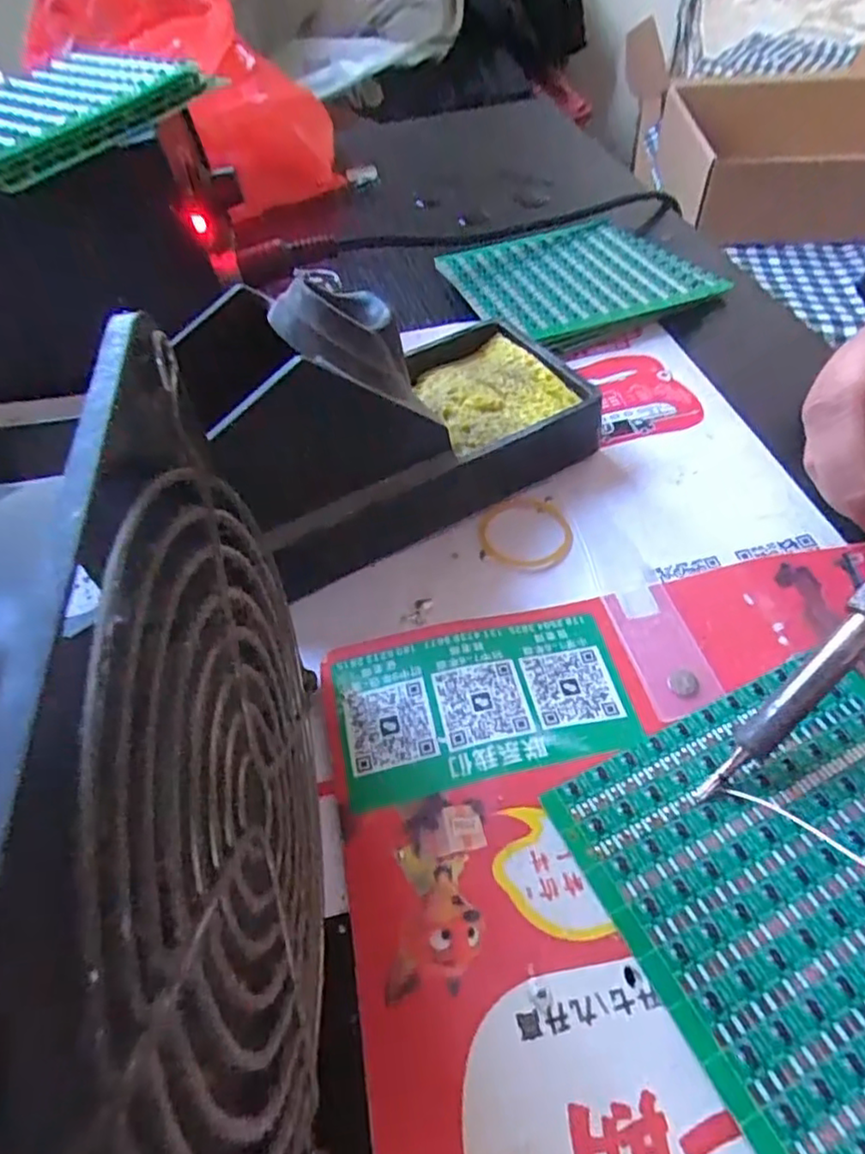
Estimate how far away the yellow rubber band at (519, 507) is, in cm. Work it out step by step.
Edge pixels: (477, 534), (573, 534)
Physical span ≈ 3.3 cm
Span in pixels = 573 - 477 = 96 px
Focal length ≈ 650 px
Distance from the camera = focal length × physical span / span in pixels = 650 × 3.3 / 96 = 22.3 cm
